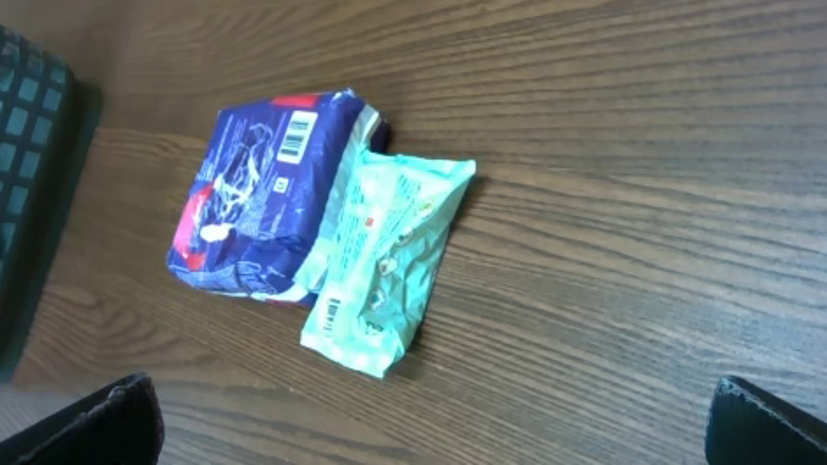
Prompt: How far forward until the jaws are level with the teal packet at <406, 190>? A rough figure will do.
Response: About 22 centimetres.

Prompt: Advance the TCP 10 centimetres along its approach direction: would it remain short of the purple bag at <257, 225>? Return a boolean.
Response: True

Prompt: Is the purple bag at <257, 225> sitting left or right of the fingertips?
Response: Left.

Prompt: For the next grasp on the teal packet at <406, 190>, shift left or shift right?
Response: Left.

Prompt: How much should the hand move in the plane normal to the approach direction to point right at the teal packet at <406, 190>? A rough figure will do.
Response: Left 1 centimetre / down 6 centimetres.

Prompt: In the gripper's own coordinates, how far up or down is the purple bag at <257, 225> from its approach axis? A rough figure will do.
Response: Move the gripper 8 centimetres down.

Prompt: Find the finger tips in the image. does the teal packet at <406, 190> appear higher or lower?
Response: In the image, the teal packet at <406, 190> appears higher than the finger tips.

